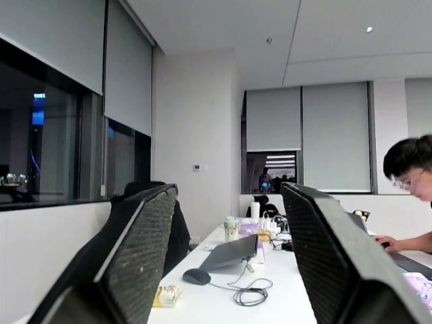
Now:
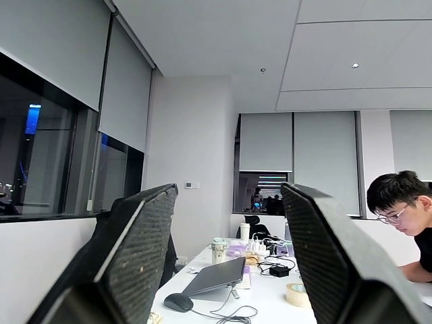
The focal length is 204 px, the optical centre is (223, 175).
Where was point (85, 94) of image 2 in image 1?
[87, 78]
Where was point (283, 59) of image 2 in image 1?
[290, 28]
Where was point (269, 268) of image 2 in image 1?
[281, 244]
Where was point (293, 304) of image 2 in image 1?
hidden
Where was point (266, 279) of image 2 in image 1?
[279, 254]
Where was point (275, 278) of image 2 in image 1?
[287, 253]
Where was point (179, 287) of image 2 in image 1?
[196, 263]
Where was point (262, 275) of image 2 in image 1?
[275, 250]
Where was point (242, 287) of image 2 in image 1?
[256, 262]
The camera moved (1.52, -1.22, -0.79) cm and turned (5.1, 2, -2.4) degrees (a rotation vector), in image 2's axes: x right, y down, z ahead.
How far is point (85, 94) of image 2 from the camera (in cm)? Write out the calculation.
Match in image 1: (87, 78)
Lens distortion: small
Corrected for the turn = (87, 78) rotated by (-5.1, -2, 2.4) degrees = (86, 92)
Shift in y = 92 − 94 = -2 px, too small to triangulate
Estimated depth ≈ 164.2 cm
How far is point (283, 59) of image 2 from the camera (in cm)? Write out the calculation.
Match in image 1: (290, 28)
Lens distortion: small
Corrected for the turn = (290, 28) rotated by (-5.1, -2, 2.4) degrees = (284, 58)
Shift in x = 284 − 283 = 1 px, too small to triangulate
Estimated depth ≈ 222.4 cm
